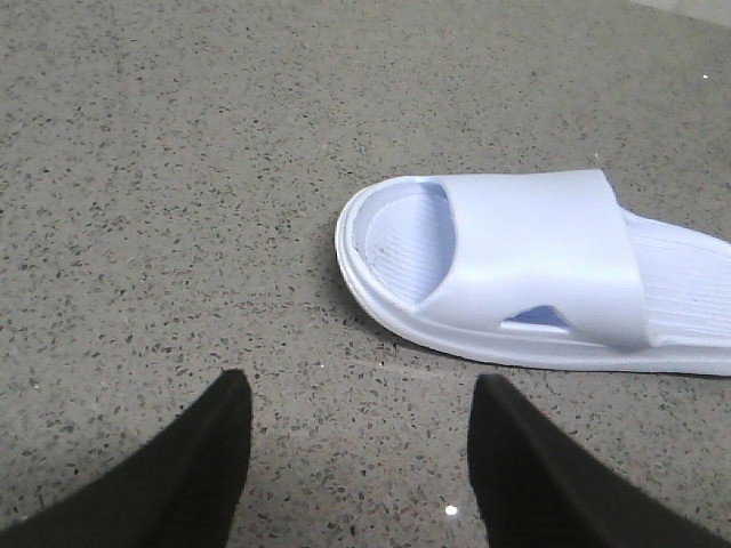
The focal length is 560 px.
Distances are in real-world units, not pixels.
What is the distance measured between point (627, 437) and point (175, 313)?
20.6 cm

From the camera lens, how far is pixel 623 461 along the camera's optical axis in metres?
0.247

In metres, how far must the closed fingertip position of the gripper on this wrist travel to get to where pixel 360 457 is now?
0.113

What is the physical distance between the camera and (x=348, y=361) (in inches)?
9.51

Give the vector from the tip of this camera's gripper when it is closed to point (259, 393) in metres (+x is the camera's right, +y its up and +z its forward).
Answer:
(-0.042, -0.023, 0.107)

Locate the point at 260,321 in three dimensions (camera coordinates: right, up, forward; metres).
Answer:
(-0.045, -0.030, 0.242)

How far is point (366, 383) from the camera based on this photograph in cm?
23.8

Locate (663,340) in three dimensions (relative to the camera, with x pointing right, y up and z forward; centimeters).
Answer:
(13.3, -4.0, 25.5)

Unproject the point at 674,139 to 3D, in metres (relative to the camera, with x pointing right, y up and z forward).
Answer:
(0.223, 0.081, 0.412)

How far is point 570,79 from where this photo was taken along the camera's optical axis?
0.426 metres

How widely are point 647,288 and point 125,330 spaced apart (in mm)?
242

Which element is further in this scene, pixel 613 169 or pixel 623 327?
pixel 613 169

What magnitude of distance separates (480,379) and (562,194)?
0.167 meters

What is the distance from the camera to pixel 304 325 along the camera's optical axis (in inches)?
9.70

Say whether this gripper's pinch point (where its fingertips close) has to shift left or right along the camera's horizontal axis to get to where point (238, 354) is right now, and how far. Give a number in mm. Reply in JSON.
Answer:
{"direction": "left", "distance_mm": 52}

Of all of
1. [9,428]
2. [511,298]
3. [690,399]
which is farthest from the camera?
[690,399]

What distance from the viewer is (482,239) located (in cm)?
23.9

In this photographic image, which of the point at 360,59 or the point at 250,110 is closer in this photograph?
the point at 250,110

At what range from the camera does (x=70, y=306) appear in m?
0.226

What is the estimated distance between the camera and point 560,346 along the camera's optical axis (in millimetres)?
250

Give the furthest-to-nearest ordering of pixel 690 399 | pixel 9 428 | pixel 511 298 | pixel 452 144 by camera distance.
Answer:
pixel 452 144, pixel 690 399, pixel 511 298, pixel 9 428

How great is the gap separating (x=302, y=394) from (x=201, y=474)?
15.0 centimetres

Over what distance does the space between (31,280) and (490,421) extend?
202mm

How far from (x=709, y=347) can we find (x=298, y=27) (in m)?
0.304

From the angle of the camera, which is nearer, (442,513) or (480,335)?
(442,513)

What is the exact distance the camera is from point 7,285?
224mm

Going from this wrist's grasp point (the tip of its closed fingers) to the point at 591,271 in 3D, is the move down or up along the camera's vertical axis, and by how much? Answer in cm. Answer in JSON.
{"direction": "up", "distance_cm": 2.5}
